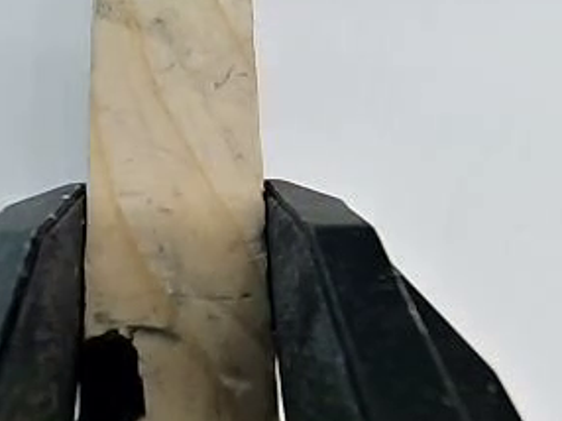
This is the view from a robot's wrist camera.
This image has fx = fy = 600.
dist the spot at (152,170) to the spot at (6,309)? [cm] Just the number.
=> 3.7
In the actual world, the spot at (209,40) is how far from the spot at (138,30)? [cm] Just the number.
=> 1.2
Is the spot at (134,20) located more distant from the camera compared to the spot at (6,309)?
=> Yes.
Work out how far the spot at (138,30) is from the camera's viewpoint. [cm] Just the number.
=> 9.9
